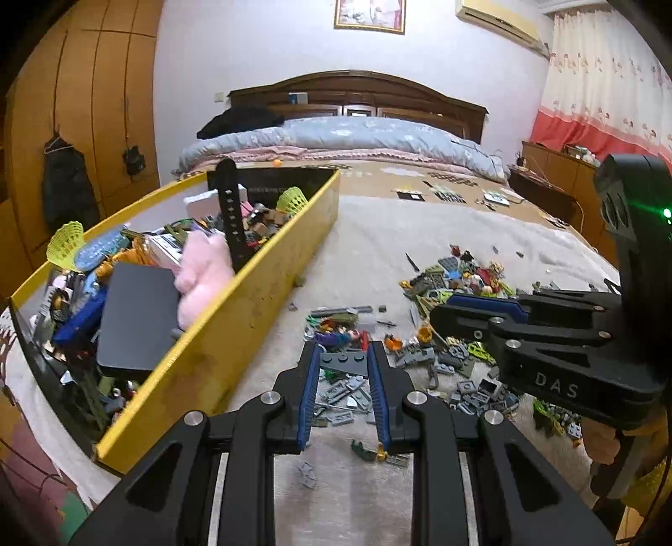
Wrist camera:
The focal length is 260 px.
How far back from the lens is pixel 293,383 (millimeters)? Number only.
90
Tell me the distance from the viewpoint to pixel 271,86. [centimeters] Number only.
154.2
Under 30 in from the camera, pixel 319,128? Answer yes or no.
no
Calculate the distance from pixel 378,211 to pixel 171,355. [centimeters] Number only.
49.1
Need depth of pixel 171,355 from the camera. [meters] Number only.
0.105
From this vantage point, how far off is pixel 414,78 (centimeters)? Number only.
149.4
